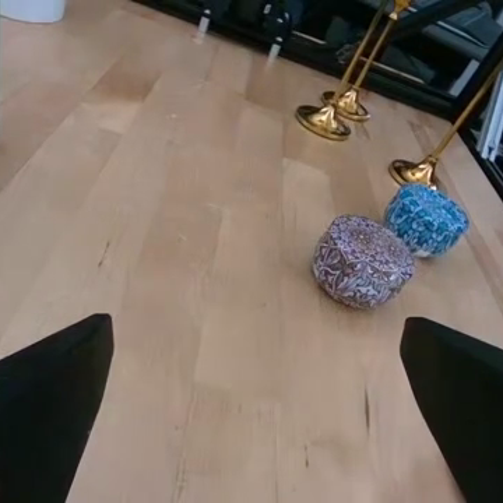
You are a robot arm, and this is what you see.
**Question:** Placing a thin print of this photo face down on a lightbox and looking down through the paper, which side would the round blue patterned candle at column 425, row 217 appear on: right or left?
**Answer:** Left

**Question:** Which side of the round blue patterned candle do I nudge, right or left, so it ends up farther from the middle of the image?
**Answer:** Left

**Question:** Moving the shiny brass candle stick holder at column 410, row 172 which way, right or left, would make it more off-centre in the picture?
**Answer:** Right

